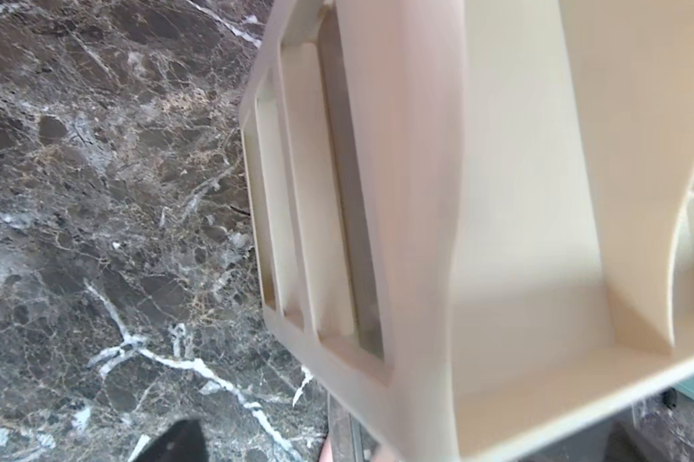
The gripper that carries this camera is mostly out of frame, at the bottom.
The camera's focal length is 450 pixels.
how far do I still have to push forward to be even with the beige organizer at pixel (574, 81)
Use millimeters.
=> 101 millimetres
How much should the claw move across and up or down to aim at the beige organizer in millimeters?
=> right by 63 millimetres and up by 47 millimetres
